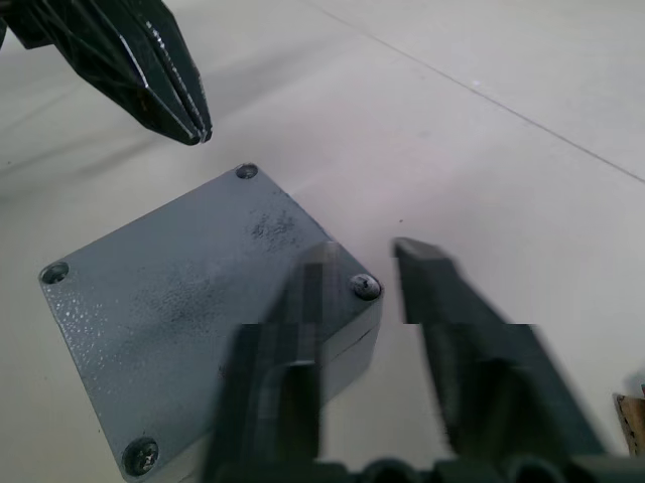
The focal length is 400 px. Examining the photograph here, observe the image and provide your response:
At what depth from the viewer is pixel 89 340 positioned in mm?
104

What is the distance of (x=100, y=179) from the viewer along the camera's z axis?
22.5 cm

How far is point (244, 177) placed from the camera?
14.6 cm

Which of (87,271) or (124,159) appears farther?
(124,159)

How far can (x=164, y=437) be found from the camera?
0.289 feet

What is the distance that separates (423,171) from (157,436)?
18.2 centimetres

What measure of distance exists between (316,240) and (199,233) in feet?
0.12

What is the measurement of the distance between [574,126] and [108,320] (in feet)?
0.88

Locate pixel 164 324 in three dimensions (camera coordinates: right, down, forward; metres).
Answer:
(-0.043, 0.024, 0.108)

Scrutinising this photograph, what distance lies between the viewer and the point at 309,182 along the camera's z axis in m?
0.22

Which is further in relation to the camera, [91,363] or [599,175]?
[599,175]

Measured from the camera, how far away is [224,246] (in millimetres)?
122

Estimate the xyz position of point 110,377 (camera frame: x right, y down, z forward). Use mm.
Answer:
(-53, 35, 98)

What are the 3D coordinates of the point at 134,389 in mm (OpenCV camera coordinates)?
(-46, 37, 96)

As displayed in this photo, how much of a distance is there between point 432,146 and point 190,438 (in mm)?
201

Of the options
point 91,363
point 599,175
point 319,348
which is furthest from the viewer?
point 599,175

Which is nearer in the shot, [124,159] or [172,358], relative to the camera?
[172,358]

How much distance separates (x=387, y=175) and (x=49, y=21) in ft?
0.52

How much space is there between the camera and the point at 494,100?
26.0 centimetres

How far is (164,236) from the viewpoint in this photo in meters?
0.12

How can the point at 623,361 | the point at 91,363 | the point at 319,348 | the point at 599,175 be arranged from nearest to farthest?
1. the point at 319,348
2. the point at 91,363
3. the point at 623,361
4. the point at 599,175

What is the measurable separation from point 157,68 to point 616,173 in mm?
238

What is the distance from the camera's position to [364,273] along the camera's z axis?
11.2 cm
